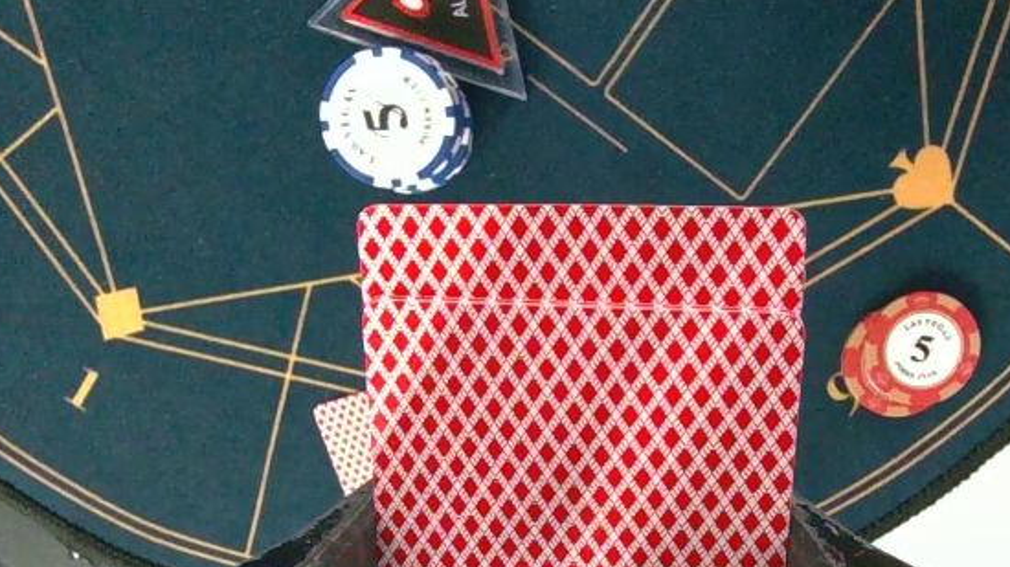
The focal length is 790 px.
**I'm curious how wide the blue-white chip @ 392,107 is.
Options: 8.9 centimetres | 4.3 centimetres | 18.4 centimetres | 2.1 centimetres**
4.3 centimetres

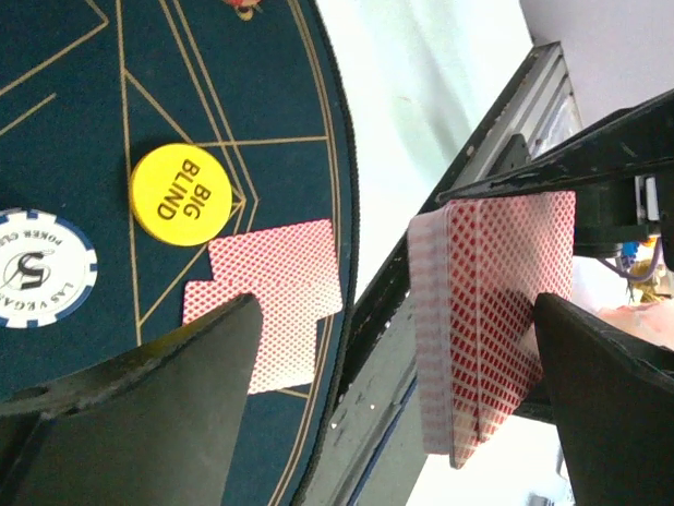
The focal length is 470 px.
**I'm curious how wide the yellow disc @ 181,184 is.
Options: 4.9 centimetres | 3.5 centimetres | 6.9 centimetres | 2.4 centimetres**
4.9 centimetres

